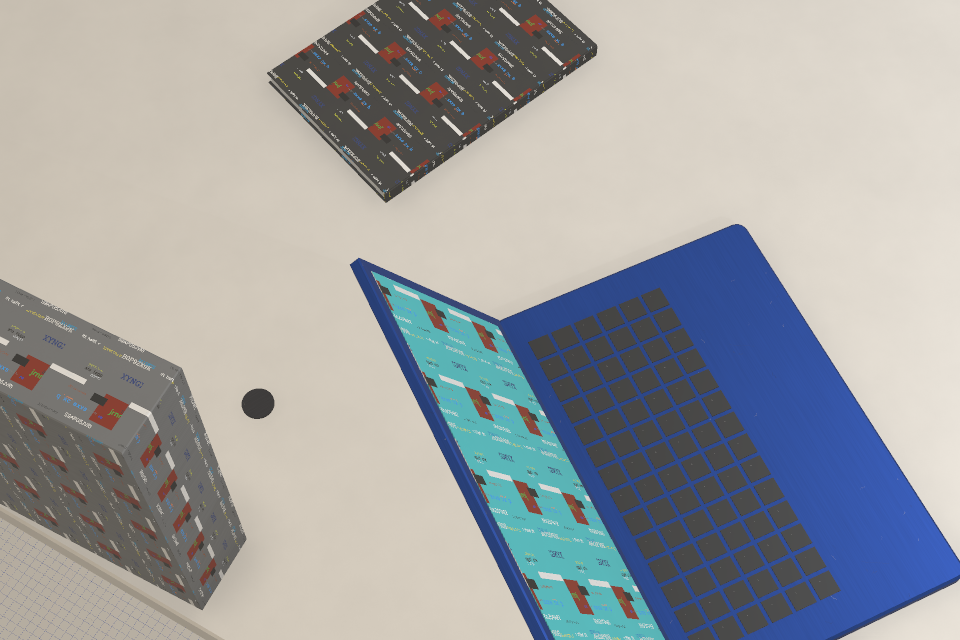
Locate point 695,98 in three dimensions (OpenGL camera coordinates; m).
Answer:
(0.178, 0.183, -1.261)

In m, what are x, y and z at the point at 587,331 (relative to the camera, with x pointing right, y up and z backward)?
(0.080, -0.009, -1.144)

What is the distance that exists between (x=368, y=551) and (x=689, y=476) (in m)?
0.234

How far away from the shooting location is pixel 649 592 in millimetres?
1049

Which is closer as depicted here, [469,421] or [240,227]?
[469,421]

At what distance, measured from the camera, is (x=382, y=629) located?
1.049m

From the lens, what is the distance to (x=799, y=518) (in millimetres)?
1075

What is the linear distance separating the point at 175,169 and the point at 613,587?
1.632 ft

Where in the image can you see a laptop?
[666, 454]

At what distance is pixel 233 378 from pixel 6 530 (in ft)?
2.349

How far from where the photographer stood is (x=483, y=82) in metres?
1.252

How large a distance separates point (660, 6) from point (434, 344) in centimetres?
45.6

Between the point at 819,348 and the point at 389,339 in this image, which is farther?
the point at 819,348

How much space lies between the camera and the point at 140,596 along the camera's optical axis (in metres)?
1.071

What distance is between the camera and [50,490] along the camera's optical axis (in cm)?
97.3

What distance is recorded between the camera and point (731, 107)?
1257mm

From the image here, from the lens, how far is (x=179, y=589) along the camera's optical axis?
1033 mm

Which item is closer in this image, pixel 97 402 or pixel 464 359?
pixel 97 402
